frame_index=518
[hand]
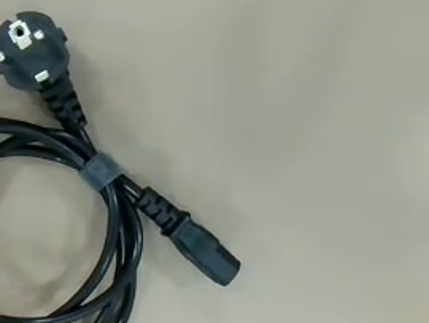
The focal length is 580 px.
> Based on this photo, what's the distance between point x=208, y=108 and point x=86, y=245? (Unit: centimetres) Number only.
9.7
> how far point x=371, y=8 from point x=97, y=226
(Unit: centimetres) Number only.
20.3
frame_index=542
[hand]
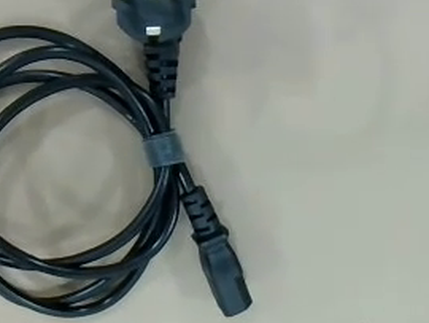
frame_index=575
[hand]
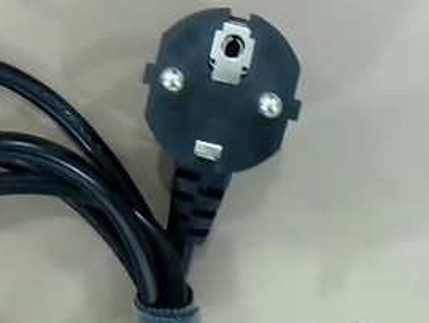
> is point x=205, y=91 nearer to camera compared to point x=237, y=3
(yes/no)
yes
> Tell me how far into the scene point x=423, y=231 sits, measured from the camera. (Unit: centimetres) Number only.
17.6
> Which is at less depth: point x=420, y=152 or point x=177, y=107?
point x=177, y=107
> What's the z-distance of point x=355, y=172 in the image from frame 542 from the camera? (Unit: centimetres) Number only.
29.2
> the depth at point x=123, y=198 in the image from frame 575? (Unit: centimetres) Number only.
14.4
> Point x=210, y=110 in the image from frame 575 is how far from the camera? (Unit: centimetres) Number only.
12.6
